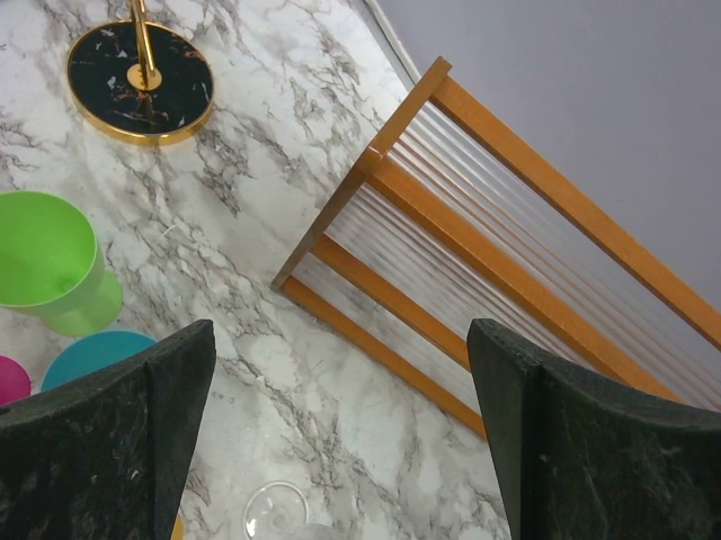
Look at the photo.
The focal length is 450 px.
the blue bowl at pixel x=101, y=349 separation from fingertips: 227 millimeters
